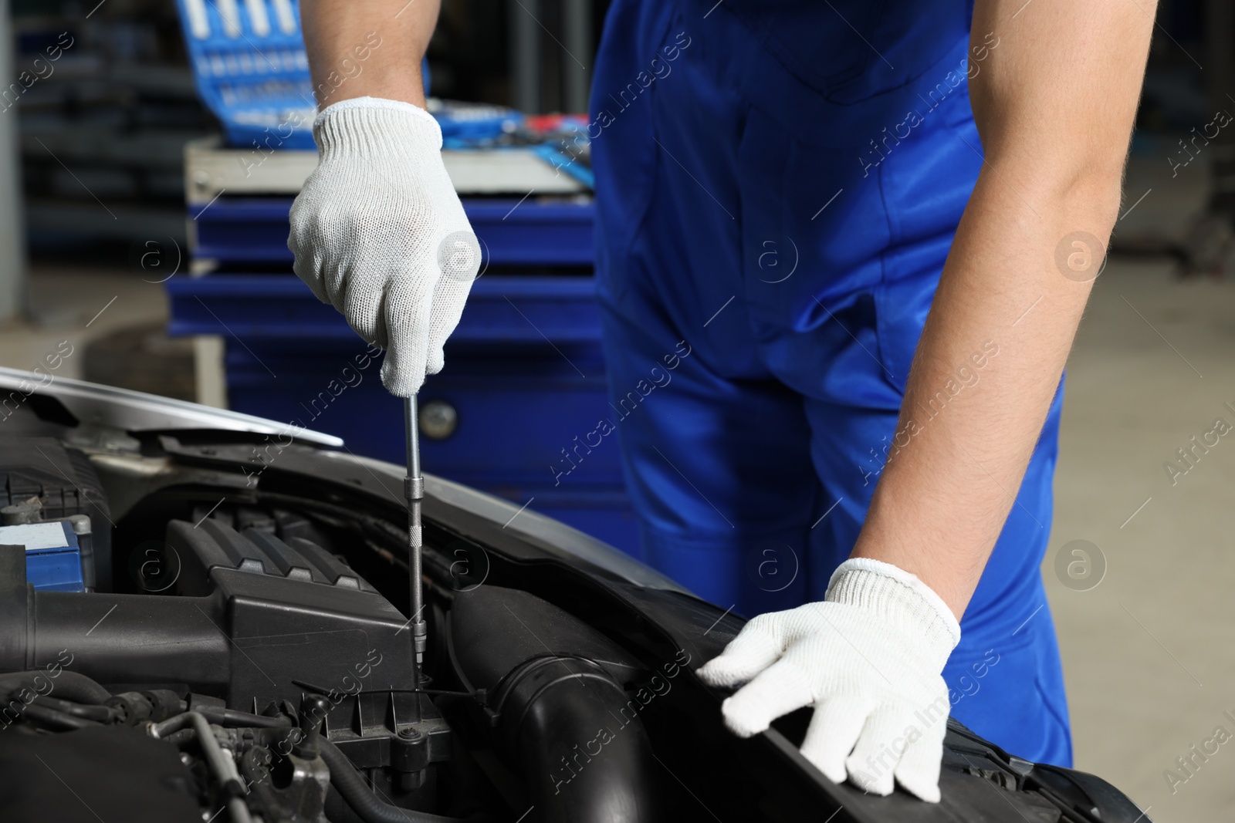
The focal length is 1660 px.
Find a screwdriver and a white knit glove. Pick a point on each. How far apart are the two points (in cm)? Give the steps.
Screwdriver: at (415, 533), depth ~ 96.7 cm
White knit glove: at (387, 234), depth ~ 101.3 cm
Gap in the image plane ~ 18.1 cm
Depth gap = 101.3 - 96.7 = 4.6 cm
Distance = sqrt(gap in the image plane**2 + depth gap**2) = sqrt(18.1**2 + 4.6**2) = 18.7 cm
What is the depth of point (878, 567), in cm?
88.1
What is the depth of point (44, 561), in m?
0.967
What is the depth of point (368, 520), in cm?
111.6
